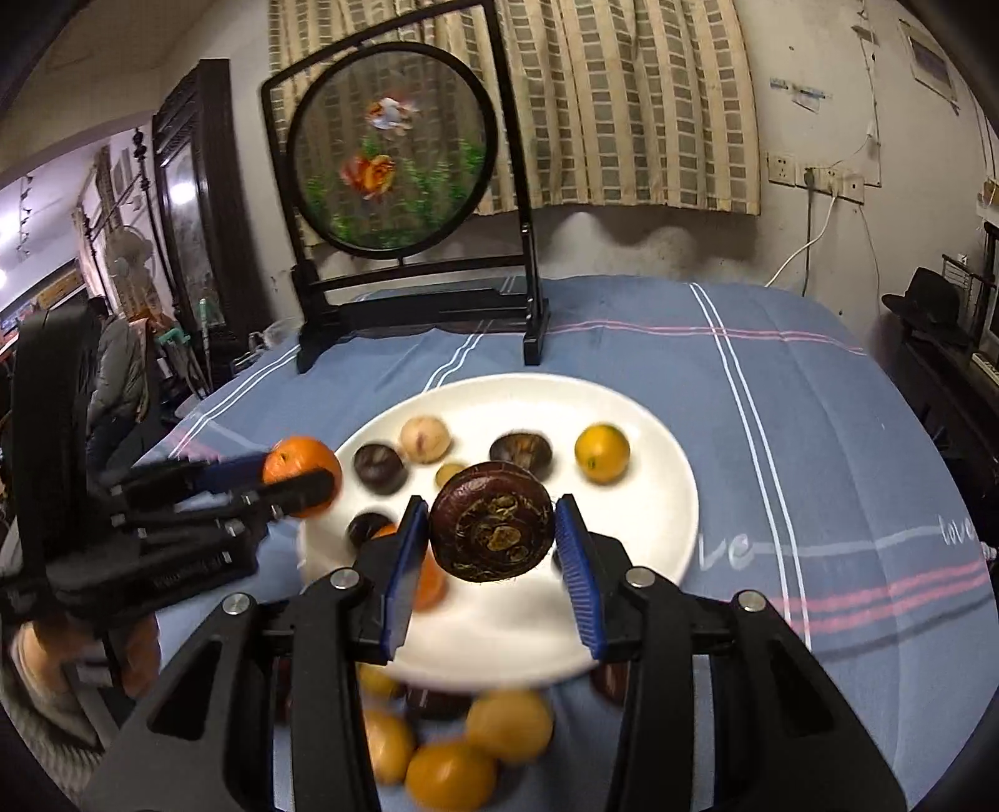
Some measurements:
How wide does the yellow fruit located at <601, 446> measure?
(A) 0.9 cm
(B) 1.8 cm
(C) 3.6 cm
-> C
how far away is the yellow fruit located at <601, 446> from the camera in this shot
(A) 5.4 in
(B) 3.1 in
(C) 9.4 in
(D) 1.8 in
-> C
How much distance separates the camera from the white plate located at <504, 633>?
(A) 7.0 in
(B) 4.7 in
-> A
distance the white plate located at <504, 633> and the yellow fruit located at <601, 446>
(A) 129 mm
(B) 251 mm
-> A
